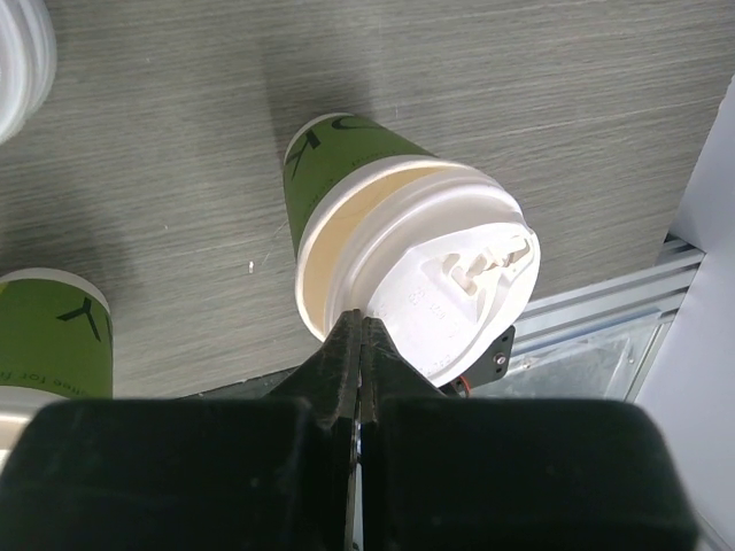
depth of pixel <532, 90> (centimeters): 27.1
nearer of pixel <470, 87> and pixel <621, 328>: pixel <470, 87>
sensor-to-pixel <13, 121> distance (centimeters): 17.3
